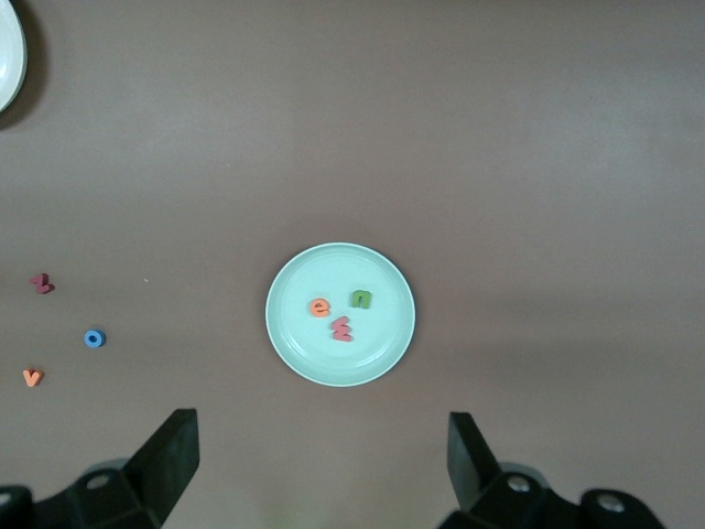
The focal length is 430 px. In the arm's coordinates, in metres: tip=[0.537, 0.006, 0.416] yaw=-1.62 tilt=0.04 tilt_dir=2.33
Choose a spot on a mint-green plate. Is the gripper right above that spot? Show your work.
Mint-green plate: pixel (332, 270)
Going straight down, the gripper lands at: (353, 265)
Offset right in the image: about -0.029 m
Offset up in the image: about -0.006 m
Image right, in the arm's axes = (cos(yaw), sin(yaw)) = (cos(-1.62), sin(-1.62)) = (-0.049, -0.999)
Image up, in the arm's axes = (-sin(yaw), cos(yaw)) = (0.999, -0.049)
Move = offset right * image right + offset up * image up = -0.029 * (-0.049, -0.999) + (-0.006) * (0.999, -0.049) = (-0.005, 0.029) m
Target = tip + move = (0.537, 0.006) + (-0.005, 0.029) = (0.532, 0.035) m
Distance to move = sqrt((-0.005)^2 + 0.029^2) = 0.029 m
Lined up (within 0.02 m)? 0.029 >= 0.02, so no
